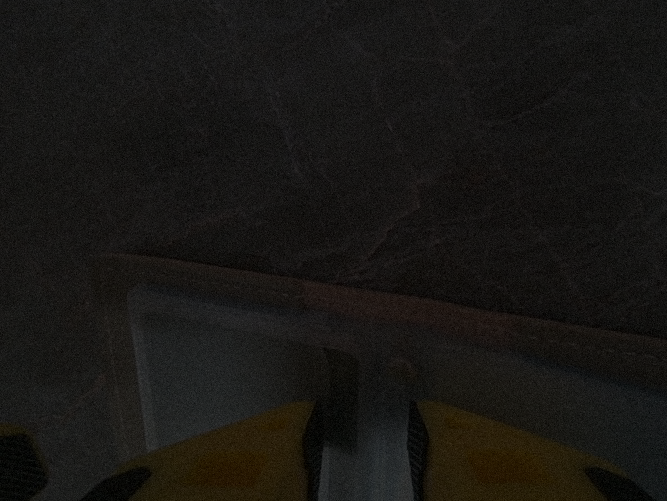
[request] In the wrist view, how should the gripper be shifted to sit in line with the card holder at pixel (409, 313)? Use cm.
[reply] 0.9 centimetres right and 2.3 centimetres up to line up with the card holder at pixel (409, 313).
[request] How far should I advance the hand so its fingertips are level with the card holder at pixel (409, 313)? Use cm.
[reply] 0.5 centimetres.
